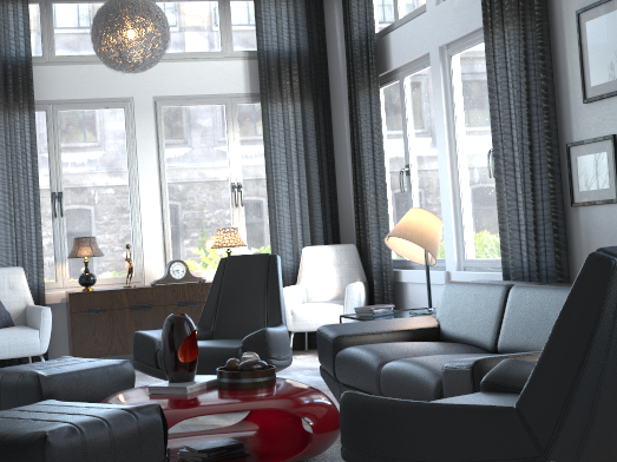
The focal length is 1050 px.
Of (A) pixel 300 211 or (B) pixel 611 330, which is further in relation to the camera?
(A) pixel 300 211

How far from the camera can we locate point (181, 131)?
8244 millimetres

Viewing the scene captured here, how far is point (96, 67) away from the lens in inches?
317

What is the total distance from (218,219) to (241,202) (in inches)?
9.1

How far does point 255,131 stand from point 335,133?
671mm

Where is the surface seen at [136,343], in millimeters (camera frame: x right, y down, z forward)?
(-928, 606, 5598)

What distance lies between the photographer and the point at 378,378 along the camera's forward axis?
4.59 m

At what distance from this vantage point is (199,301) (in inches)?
304

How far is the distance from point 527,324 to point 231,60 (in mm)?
4514

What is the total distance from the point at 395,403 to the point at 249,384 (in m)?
1.38

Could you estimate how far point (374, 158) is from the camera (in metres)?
7.90

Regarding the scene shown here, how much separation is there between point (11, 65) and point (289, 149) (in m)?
2.26

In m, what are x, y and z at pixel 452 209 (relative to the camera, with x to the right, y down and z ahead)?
(0.93, -0.14, 6.91)

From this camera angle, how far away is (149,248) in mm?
8131

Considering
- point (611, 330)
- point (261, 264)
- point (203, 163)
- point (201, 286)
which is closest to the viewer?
point (611, 330)

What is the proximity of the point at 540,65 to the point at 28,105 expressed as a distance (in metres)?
4.01

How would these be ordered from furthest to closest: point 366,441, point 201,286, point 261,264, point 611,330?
point 201,286 > point 261,264 > point 366,441 > point 611,330

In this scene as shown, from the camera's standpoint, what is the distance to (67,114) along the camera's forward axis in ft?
26.2

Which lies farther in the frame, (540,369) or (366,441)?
(366,441)

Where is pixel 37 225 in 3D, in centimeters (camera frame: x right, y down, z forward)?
(-204, -4, 775)

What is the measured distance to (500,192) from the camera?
19.7 ft

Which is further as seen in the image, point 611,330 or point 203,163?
point 203,163

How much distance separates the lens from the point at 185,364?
4252 mm
